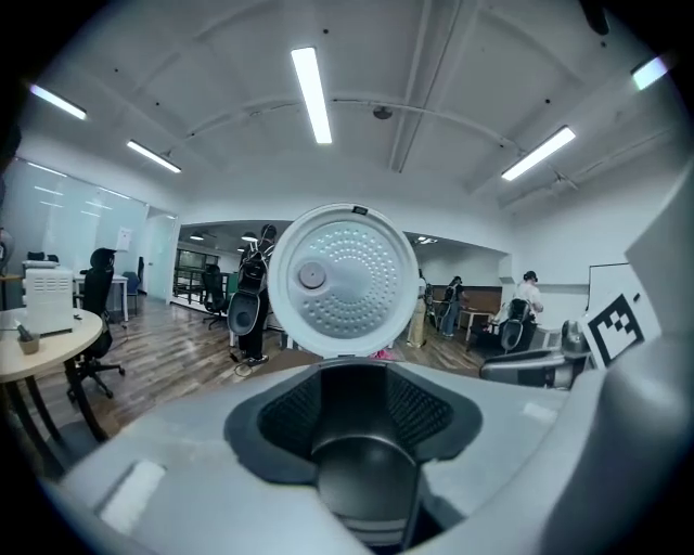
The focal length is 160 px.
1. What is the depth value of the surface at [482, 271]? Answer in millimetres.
~3663 millimetres
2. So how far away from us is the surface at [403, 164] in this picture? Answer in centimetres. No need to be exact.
~250 centimetres
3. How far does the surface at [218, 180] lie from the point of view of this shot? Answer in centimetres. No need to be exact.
~287 centimetres
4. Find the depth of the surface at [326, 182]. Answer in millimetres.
~2817 millimetres
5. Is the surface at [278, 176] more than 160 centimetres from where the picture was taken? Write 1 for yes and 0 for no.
1
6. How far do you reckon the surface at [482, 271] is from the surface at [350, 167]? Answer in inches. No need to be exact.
~159 inches
